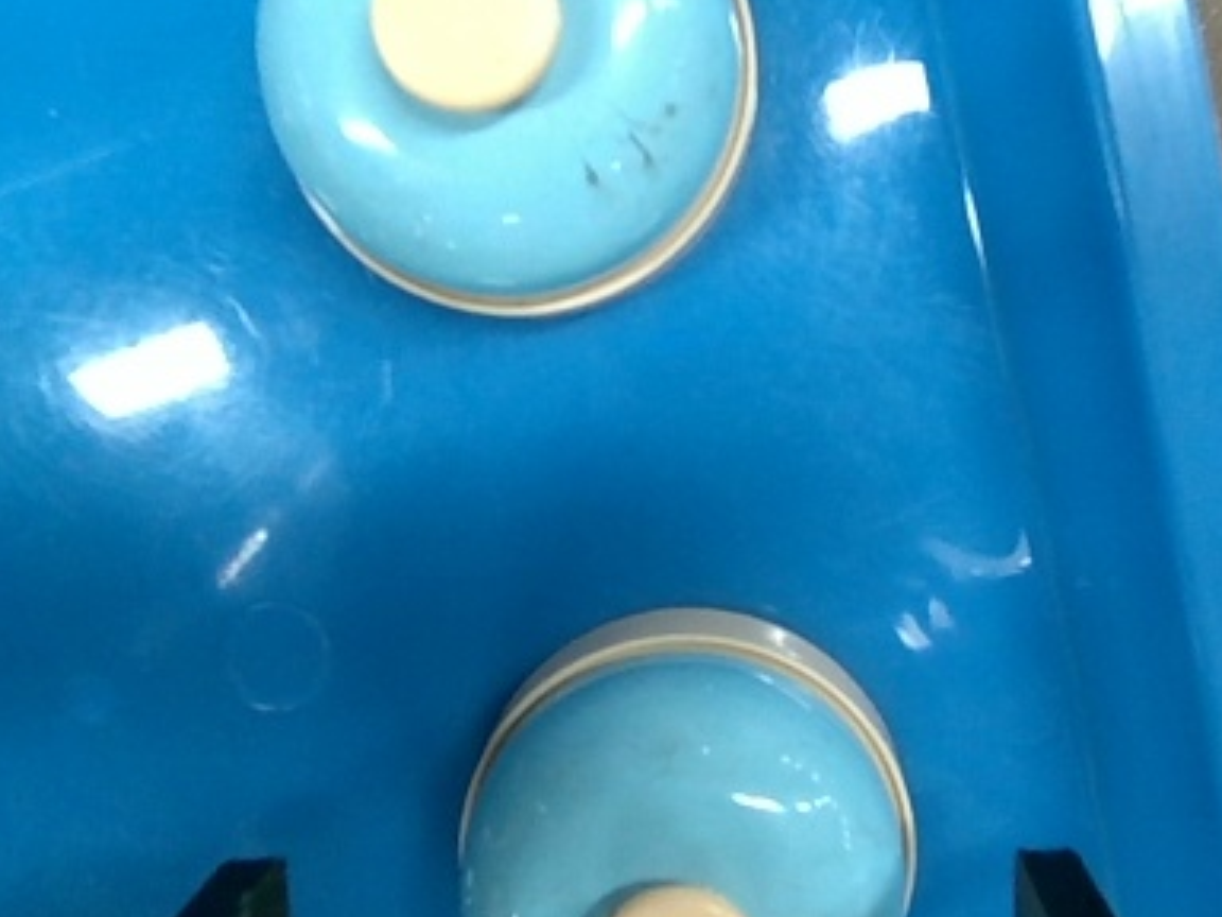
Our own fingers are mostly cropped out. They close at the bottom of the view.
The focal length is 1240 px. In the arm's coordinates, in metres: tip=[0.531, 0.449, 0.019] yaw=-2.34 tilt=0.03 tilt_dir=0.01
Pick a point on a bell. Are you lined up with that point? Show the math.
Bell: pixel (692, 864)
Going straight down, the gripper lands at: (651, 877)
Offset right in the picture ≈ 0.006 m
Offset up in the picture ≈ 0.008 m
Picture right, in the arm's axes = (cos(yaw), sin(yaw)) = (cos(-2.34), sin(-2.34)) = (-0.696, -0.718)
Picture up, in the arm's axes = (-sin(yaw), cos(yaw)) = (0.718, -0.696)
Move = offset right × picture right + offset up × picture up = 0.006 × (-0.696, -0.718) + 0.008 × (0.718, -0.696) = (0.002, -0.010) m
Goal = tip + move = (0.531, 0.449) + (0.002, -0.010) = (0.533, 0.439) m
Distance to move = √(0.002² + (-0.010)²) = 0.010 m
Lined up (within 0.02 m)? 0.010 < 0.02, so yes
